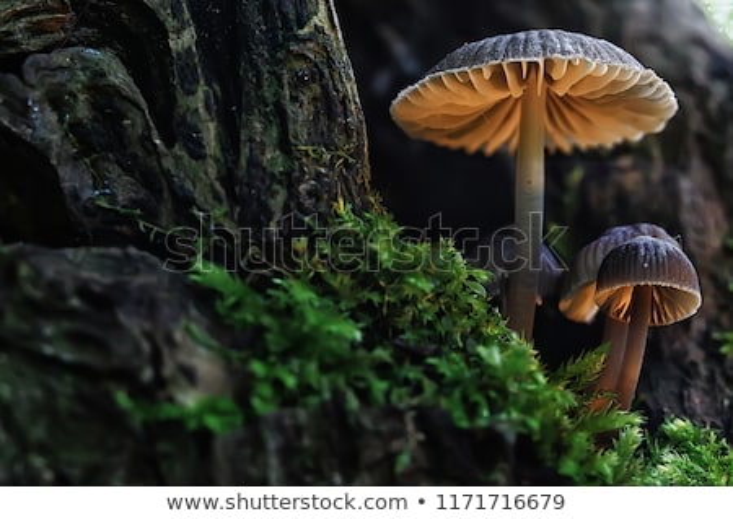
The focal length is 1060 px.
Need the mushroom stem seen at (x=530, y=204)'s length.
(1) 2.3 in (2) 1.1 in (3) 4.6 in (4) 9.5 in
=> (2) 1.1 in
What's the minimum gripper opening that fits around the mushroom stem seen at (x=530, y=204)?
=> 0.1 in
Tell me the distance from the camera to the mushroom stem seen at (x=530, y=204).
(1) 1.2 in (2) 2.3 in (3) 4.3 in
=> (3) 4.3 in
